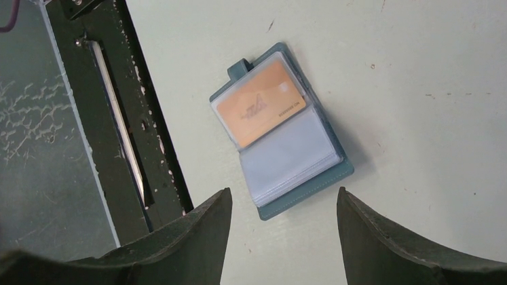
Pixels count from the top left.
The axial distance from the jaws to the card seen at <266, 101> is six inches.
